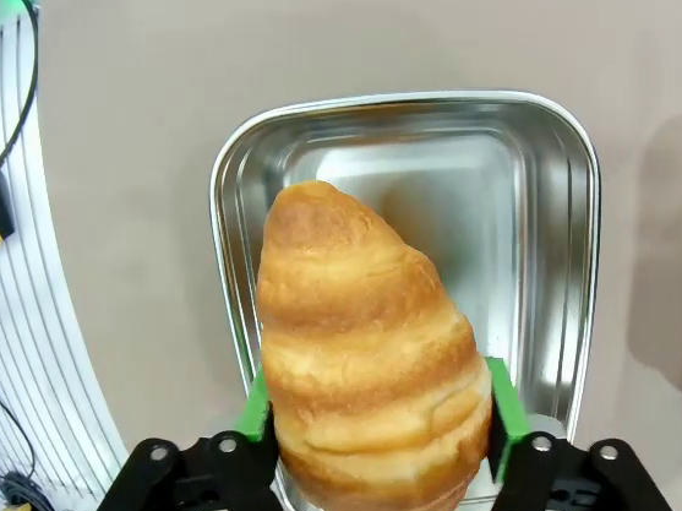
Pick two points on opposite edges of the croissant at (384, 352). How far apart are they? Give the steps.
Actual span ≈ 5.1 cm
Edges: (265, 374), (474, 337)
Span in pixels = √((474 - 265)² + (374 - 337)²) = 212 px
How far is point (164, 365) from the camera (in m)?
0.222
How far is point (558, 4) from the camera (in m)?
0.163
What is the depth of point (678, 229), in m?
0.189
